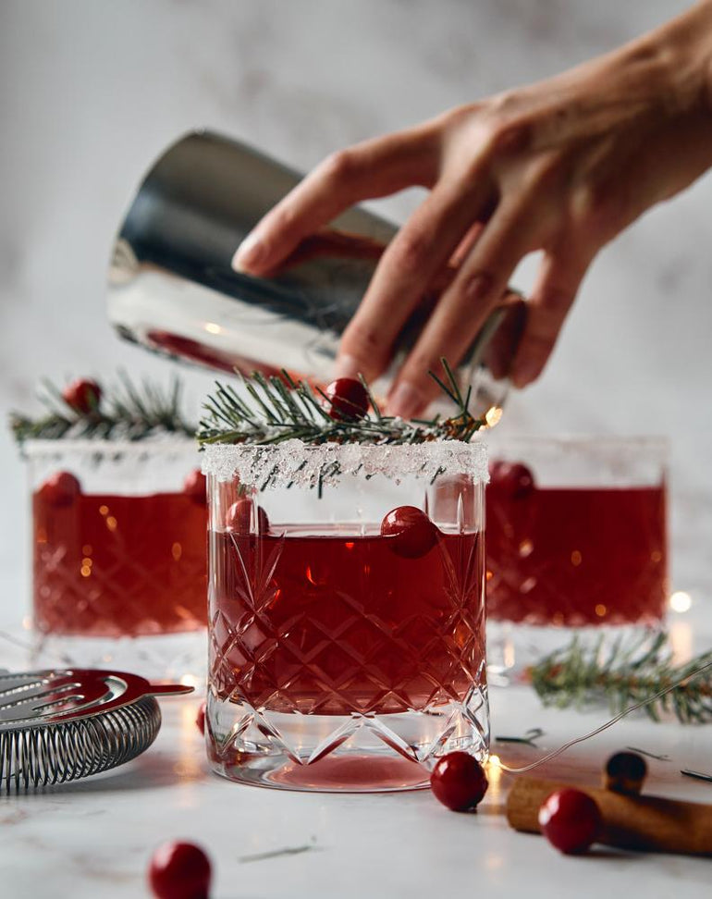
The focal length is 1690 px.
Q1. what depth is the cranberry on table at (x=459, y=782) at
(Unit: inches)
A1. The depth is 18in.

Q2. Length of the straight line joining the red cranberry at (x=570, y=820) and the cut crystal tumbler at (x=345, y=612)? (Unit: inches)
A2. Looks like 4in.

Q3. How far apart, point to point, are the cranberry on table at (x=459, y=782) and the metal cocktail measure at (x=241, y=306)? (Unit: inches)
A3. 10in

